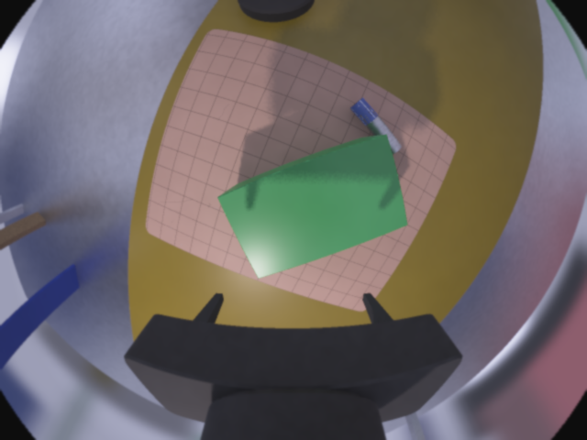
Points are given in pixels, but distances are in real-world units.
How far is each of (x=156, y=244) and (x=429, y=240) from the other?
0.375 m

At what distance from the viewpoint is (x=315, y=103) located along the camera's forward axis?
19.3 centimetres

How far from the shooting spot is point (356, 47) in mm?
170

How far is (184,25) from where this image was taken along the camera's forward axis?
2.194 feet

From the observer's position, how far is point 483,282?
4.020 ft

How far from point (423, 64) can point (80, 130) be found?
1793 millimetres

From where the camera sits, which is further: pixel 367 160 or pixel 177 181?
pixel 177 181

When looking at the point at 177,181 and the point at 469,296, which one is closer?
the point at 177,181

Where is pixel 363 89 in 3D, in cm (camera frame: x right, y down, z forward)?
(7.5, -14.0, 18.7)

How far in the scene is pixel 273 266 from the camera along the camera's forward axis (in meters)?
0.179

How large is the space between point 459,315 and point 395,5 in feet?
6.972

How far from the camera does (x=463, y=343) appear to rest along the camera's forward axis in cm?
151.7

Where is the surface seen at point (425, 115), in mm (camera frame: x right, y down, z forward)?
(155, -123, 194)

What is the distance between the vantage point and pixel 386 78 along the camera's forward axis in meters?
0.181

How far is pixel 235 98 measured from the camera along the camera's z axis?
190mm

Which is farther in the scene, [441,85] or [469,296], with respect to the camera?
[469,296]

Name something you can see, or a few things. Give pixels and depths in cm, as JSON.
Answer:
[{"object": "box", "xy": [316, 205], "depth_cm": 16.1}, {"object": "battery", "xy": [374, 123], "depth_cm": 18.3}]

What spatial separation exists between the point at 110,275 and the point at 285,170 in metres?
1.821
